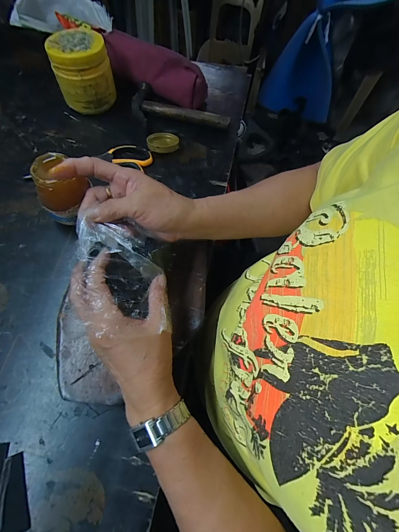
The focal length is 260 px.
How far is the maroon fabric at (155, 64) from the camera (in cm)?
50.6
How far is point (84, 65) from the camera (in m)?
0.42
